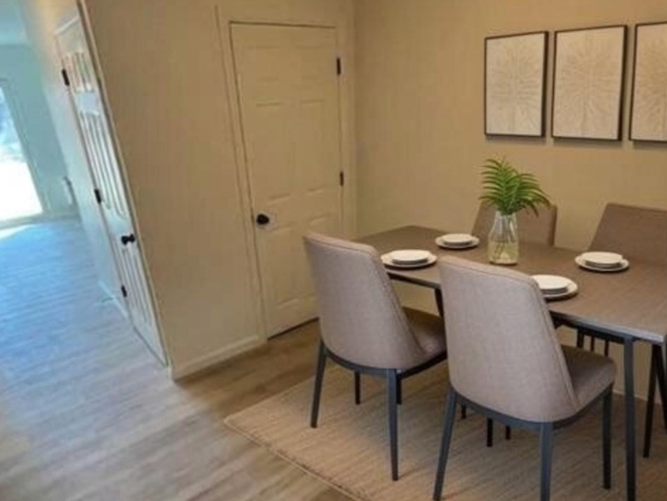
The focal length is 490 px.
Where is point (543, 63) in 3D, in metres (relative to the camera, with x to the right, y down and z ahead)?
(1.06, -0.93, 2.57)

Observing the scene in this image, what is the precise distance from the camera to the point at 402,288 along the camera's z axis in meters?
3.63

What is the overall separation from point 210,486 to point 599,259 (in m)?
1.91

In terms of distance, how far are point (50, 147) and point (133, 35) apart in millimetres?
5839

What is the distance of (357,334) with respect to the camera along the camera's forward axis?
2006mm

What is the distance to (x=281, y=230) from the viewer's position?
3.36 metres

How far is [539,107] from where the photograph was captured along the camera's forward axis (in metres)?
2.62

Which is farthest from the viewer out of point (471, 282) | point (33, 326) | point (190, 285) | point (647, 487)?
point (33, 326)

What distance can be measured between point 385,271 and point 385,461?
2.97ft

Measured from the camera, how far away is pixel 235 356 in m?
3.20

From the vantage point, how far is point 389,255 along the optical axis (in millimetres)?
2269

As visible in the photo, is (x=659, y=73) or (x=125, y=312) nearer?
(x=659, y=73)

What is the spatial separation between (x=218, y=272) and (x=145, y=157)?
79 centimetres

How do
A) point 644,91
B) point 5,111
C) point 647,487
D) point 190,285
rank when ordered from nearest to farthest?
point 647,487, point 644,91, point 190,285, point 5,111

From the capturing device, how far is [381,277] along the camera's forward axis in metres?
1.83

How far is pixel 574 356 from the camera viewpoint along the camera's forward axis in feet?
6.23

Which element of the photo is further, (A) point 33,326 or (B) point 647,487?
(A) point 33,326

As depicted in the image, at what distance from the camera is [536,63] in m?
2.59

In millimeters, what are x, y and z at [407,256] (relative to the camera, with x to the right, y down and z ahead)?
(331, 35, 2226)

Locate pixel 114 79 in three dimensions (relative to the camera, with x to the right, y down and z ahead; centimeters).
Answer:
(-107, -83, 250)

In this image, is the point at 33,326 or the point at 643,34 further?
the point at 33,326

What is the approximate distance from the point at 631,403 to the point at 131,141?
2493 mm

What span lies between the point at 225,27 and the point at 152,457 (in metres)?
2.30
